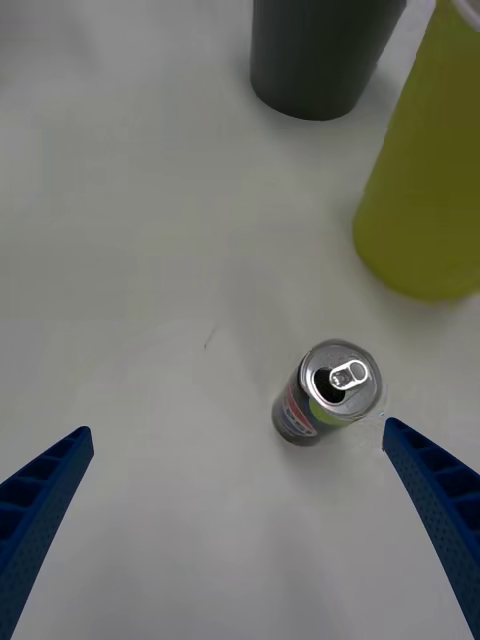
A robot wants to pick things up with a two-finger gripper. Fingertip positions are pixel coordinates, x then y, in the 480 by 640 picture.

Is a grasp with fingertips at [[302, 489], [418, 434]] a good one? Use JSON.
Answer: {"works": false, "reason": "misses"}

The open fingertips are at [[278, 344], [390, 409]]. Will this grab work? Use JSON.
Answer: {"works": true}

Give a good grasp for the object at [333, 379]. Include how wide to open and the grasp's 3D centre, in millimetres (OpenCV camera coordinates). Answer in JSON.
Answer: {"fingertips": [[290, 350], [365, 434]], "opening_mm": 74, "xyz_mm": [62, 46, 266]}

